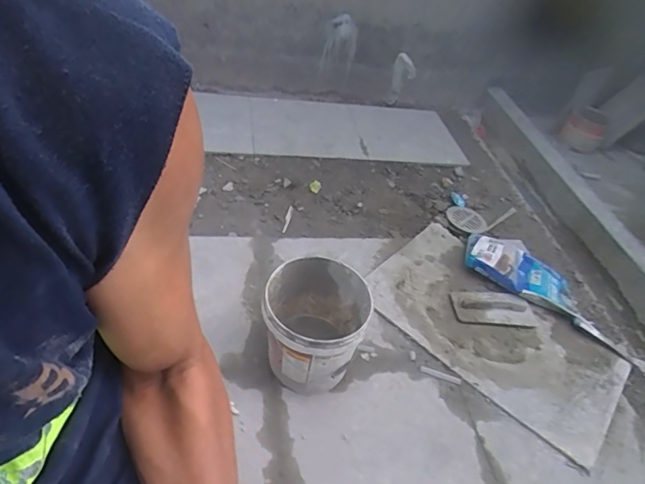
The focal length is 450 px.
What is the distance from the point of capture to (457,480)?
1.223m

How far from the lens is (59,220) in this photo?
0.187 meters

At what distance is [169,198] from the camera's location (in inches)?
9.50

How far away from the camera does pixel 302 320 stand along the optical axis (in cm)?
146.7

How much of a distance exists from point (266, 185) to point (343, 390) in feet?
3.511

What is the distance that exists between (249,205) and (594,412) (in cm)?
146.7

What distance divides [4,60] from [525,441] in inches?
58.48

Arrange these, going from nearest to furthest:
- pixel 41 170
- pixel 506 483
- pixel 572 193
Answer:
pixel 41 170 < pixel 506 483 < pixel 572 193

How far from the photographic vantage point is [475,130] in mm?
2593

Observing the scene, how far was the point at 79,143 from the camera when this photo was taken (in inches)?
6.97

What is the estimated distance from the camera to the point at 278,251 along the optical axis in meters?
1.783

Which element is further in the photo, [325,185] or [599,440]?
[325,185]

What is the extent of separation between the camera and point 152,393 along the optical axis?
36.0 centimetres

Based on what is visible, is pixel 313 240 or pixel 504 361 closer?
pixel 504 361

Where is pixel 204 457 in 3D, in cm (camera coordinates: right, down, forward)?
(-9.1, 16.6, 34.8)

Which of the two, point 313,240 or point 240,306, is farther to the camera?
point 313,240

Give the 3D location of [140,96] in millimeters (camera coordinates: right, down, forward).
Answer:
(-75, -60, 185)

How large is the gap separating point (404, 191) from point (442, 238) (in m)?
0.384

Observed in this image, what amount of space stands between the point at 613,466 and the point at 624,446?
7.9 centimetres

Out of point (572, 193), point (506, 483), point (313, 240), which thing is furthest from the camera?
point (572, 193)

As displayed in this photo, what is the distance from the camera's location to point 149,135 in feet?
0.640

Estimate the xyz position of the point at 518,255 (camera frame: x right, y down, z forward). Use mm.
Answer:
(748, 53, 1730)

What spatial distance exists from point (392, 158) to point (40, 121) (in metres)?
2.181
